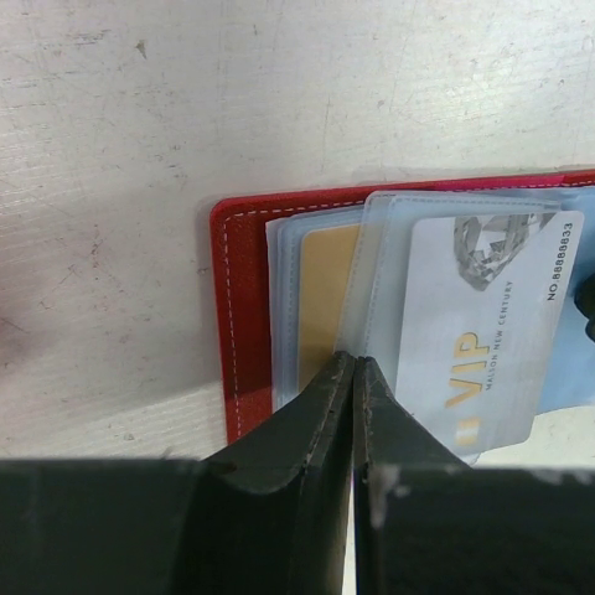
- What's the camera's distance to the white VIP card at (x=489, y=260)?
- 151 millimetres.
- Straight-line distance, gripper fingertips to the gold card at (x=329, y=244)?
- That's about 36 millimetres.
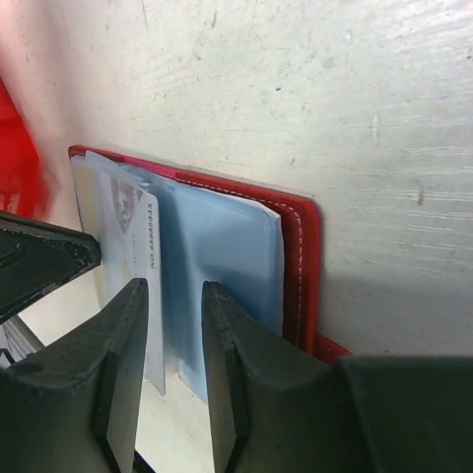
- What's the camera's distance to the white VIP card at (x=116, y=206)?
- 184 millimetres.
